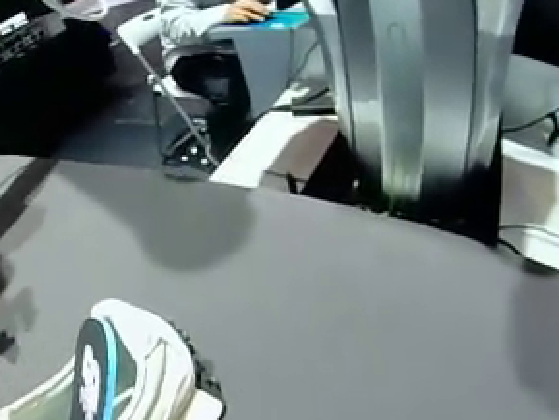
If I'm looking through this camera, how far away is the surface at (360, 26)? Use inches.
Answer: 24.0 inches
If I'm looking through this camera, how far away is the surface at (488, 320)? Use inches.
Answer: 12.8 inches
If I'm looking through this camera, how far away is the surface at (128, 273)? Use inches.
Answer: 16.8 inches
If I'm looking through this camera, how far away is the surface at (449, 6)? Use inches.
Answer: 20.6 inches
If I'm looking through this camera, how far away is the surface at (397, 88)? Use inches.
Answer: 24.7 inches
If I'm looking through this camera, how far away is the surface at (310, 368)? Use inches.
Answer: 12.5 inches
